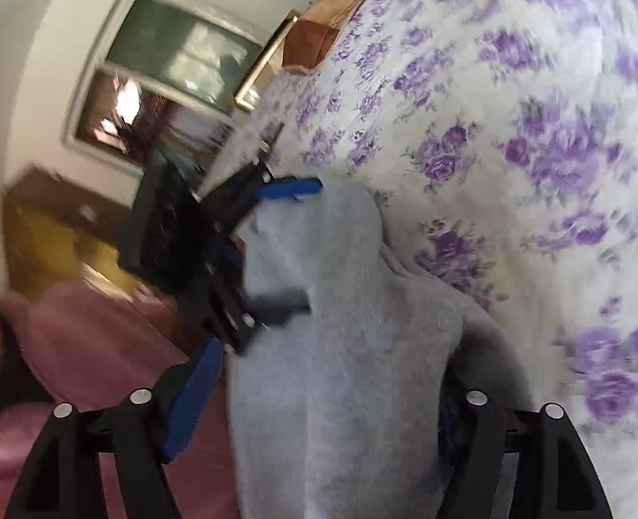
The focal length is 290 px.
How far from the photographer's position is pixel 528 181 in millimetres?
125

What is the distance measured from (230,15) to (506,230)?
182.1 cm

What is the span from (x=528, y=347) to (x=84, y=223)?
2.495 metres

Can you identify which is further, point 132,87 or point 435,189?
point 132,87

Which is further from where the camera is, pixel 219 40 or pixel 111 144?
pixel 111 144

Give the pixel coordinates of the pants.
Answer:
[336, 366]

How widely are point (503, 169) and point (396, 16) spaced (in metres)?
0.353

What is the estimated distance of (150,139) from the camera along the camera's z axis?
5.389 feet

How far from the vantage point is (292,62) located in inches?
25.94

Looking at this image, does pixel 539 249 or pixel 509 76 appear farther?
pixel 509 76

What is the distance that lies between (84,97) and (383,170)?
2.158 metres

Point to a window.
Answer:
(174, 80)

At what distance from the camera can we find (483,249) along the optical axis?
13.6cm

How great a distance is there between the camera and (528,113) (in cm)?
13.1

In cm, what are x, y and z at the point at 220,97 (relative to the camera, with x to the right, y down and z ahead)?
(-62.2, -104.1, 160.5)

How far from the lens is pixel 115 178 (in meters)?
1.660

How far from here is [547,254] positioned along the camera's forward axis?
0.103 m

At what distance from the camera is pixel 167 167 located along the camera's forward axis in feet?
0.641

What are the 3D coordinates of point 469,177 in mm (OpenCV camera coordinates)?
(93, -50, 159)
